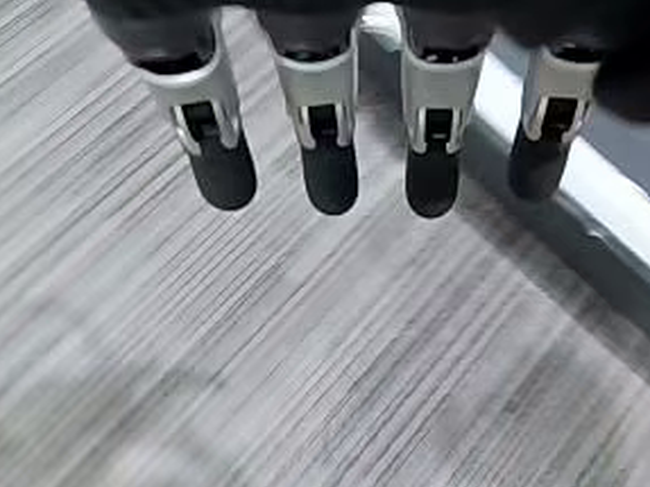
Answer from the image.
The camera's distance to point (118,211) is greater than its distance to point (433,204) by forty-nine centimetres.
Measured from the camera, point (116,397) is sixty-one centimetres away.
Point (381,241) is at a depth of sixty-eight centimetres.
